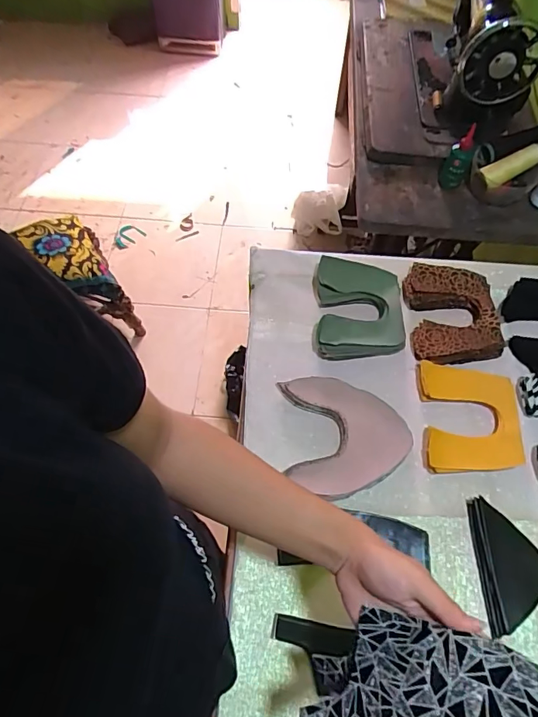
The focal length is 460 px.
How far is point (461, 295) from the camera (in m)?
0.702
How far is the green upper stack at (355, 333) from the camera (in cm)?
71.1
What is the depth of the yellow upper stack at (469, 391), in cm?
63.6
